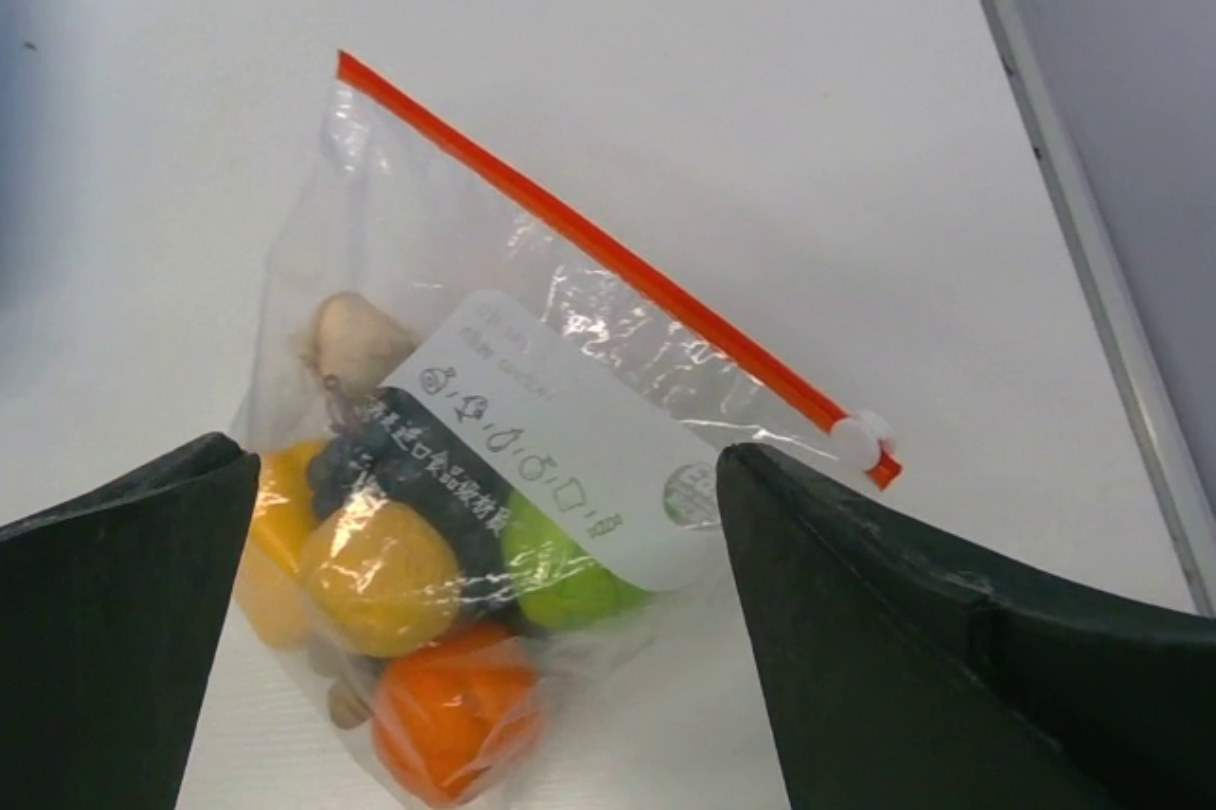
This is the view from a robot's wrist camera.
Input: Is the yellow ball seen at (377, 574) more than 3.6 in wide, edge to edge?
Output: no
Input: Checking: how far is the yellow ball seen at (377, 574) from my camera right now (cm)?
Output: about 29 cm
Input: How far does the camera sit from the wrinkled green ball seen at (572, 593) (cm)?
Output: about 29 cm
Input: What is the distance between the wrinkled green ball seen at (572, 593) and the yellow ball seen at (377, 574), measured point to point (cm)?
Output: about 7 cm
